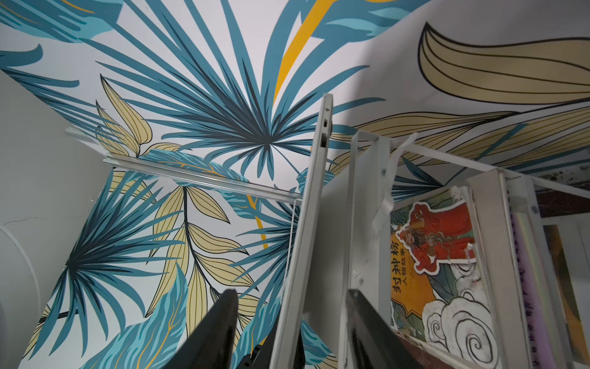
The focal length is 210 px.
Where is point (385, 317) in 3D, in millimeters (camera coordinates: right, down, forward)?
(74, 98, 159)

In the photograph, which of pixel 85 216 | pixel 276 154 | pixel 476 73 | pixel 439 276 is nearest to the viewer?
pixel 476 73

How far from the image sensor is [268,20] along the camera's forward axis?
0.692ft

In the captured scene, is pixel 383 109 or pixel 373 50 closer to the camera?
pixel 373 50

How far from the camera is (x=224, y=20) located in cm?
21.9

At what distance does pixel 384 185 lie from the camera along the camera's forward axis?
19.2 centimetres

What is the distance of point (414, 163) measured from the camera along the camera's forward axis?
1.309ft

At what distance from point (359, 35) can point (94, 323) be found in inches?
32.53

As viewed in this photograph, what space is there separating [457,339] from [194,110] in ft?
1.574

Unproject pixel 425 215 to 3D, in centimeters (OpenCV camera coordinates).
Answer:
(19.3, 4.5, 29.3)

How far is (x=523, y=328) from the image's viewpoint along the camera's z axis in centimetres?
18.0

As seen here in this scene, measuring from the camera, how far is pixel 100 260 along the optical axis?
1.906 ft

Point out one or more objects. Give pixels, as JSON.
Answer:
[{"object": "laptop", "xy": [306, 223]}]

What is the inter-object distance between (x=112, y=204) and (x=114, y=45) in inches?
20.59

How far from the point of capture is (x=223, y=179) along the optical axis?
68.8 cm

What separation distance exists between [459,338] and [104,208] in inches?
33.15

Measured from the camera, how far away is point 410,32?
7.70 inches

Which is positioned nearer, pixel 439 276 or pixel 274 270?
pixel 439 276
